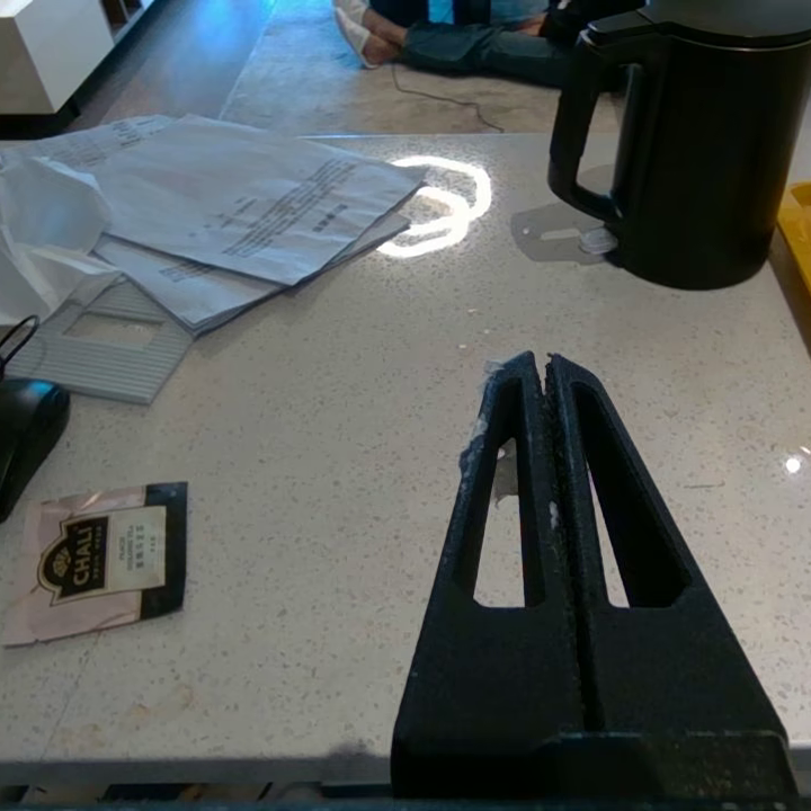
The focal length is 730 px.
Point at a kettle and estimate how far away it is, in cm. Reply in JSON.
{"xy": [715, 58], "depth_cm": 45.1}
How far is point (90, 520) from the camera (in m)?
0.423
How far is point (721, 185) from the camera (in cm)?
50.7
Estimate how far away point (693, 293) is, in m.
0.565
